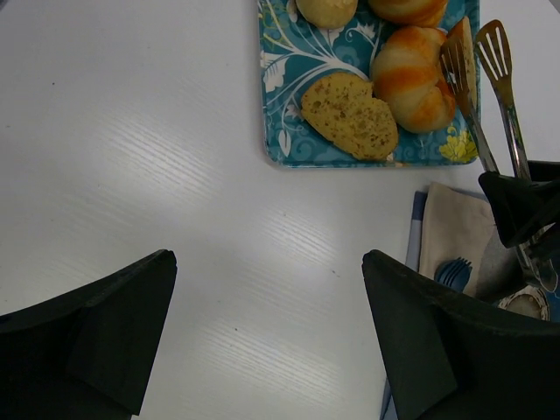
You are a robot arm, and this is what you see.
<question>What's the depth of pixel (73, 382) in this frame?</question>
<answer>Approximately 3.0 inches.</answer>
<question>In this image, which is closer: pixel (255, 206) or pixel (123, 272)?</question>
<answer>Should be pixel (123, 272).</answer>
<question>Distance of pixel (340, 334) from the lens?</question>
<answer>It's roughly 14.2 inches from the lens.</answer>
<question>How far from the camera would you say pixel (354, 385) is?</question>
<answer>14.6 inches, roughly.</answer>
